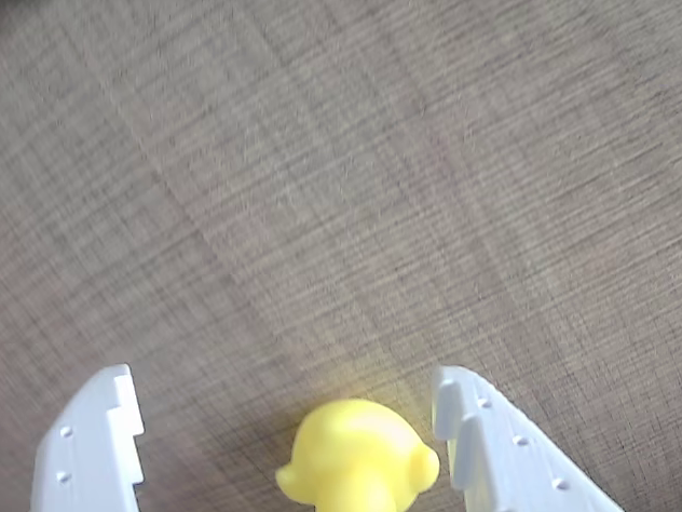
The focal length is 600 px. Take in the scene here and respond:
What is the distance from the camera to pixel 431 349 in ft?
0.391

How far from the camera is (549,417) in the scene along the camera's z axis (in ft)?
0.409

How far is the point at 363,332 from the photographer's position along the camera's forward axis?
0.389ft

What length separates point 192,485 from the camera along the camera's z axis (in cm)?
14.6

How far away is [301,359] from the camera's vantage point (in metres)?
0.123

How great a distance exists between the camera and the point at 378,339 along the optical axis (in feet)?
0.391

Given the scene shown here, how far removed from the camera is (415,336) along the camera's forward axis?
0.118 m
